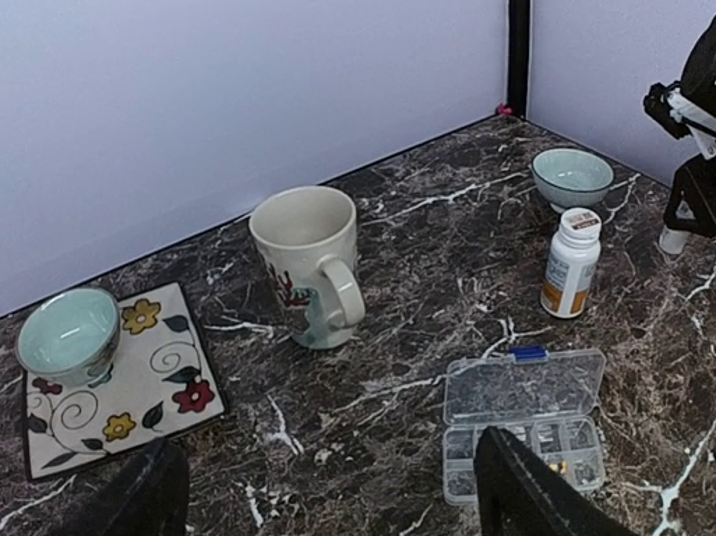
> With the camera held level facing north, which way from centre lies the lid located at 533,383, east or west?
east
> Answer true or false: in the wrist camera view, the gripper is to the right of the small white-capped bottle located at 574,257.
false
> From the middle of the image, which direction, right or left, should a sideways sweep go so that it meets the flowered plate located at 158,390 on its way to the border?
left
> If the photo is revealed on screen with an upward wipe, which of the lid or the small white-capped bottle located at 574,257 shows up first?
the lid
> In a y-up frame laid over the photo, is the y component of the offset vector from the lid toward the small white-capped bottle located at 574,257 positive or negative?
positive
